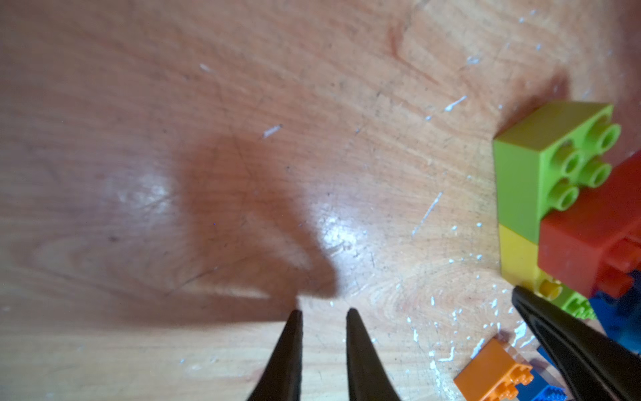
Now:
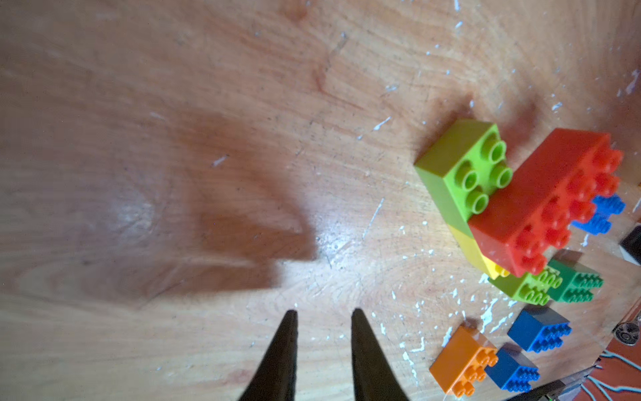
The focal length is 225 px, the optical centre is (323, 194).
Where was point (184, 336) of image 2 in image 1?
[212, 328]
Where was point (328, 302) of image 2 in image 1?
[365, 303]
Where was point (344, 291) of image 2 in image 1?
[383, 292]
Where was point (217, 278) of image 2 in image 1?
[253, 268]
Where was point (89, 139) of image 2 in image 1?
[125, 91]
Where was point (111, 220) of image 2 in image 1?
[144, 192]
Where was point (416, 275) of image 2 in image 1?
[459, 281]
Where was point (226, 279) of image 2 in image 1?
[262, 270]
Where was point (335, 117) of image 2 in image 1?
[406, 90]
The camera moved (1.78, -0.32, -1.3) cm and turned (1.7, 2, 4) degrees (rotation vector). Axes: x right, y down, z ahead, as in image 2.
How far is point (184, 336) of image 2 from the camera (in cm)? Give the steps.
Match in image 1: (212, 328)
Lens distortion: small, but non-square pixels can throw off triangulation
Estimated depth ~ 9.9 cm
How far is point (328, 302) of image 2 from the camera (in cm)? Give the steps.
Match in image 1: (365, 303)
Lens distortion: small, but non-square pixels can throw off triangulation
Estimated depth ~ 12.4 cm
